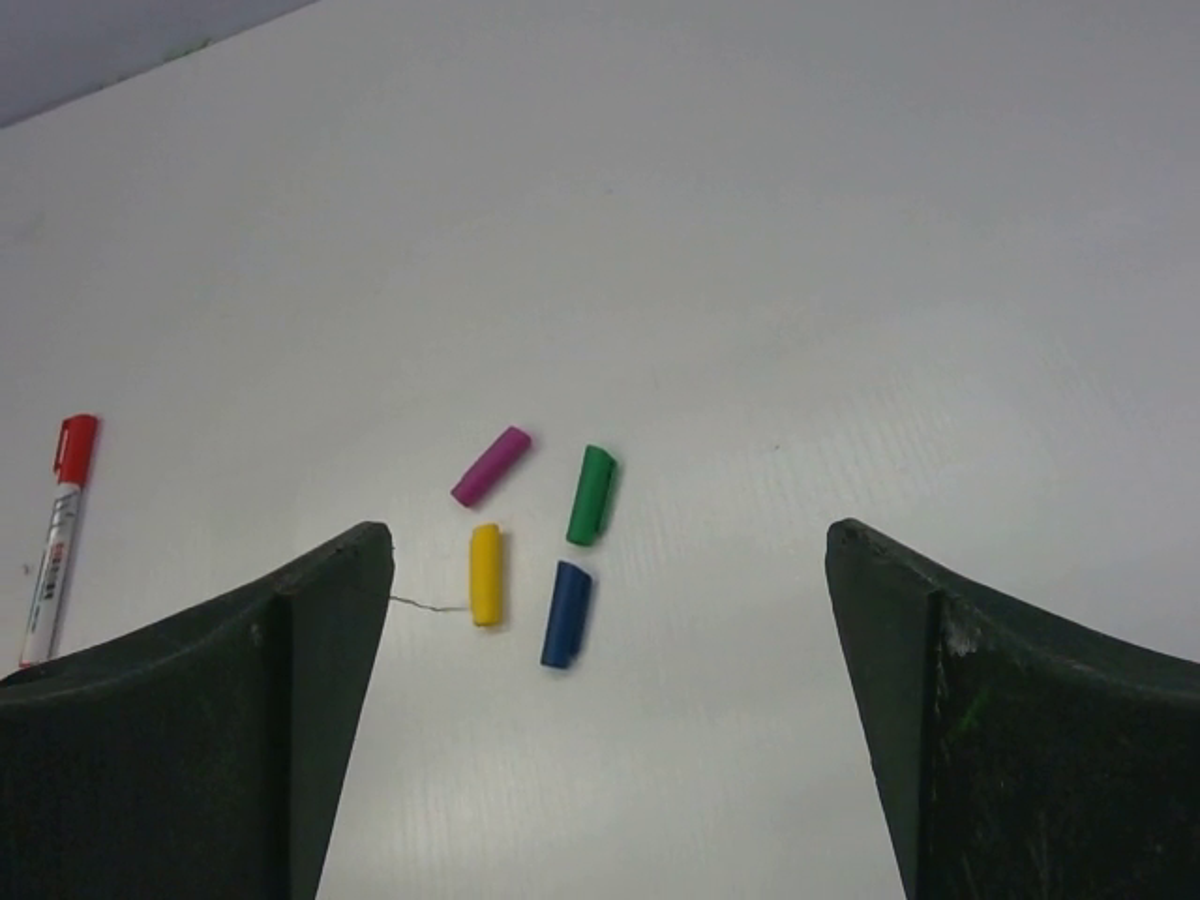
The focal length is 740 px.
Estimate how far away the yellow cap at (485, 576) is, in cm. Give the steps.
Actual size ≈ 4.2 cm
Edge pixels: (485, 525), (485, 627)
Size in the image = 627 − 525 = 102 px
Depth = focal length × actual size ÷ size in the image = 740 × 4.2 ÷ 102 = 30.5 cm
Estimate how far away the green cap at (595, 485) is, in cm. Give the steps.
Actual size ≈ 4.2 cm
Edge pixels: (582, 547), (604, 448)
Size in the image = √((604 − 582)² + (547 − 448)²) = 101 px
Depth = focal length × actual size ÷ size in the image = 740 × 4.2 ÷ 101 = 30.8 cm
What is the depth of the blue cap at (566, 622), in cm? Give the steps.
Actual size ≈ 4.0 cm
Edge pixels: (559, 667), (577, 566)
Size in the image = √((577 − 559)² + (667 − 566)²) = 103 px
Depth = focal length × actual size ÷ size in the image = 740 × 4.0 ÷ 103 = 28.7 cm
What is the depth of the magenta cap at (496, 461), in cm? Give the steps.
Actual size ≈ 4.3 cm
Edge pixels: (458, 502), (525, 431)
Size in the image = √((525 − 458)² + (502 − 431)²) = 98 px
Depth = focal length × actual size ÷ size in the image = 740 × 4.3 ÷ 98 = 32.5 cm
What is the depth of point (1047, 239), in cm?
30.2
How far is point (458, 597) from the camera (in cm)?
31.4
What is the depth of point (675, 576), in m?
0.293
